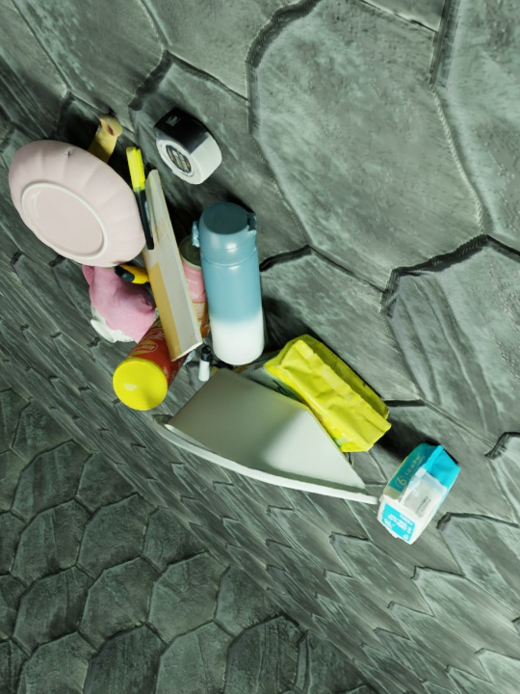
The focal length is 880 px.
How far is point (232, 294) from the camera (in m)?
0.962
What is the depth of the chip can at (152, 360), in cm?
119.5
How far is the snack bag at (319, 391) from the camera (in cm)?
113.4
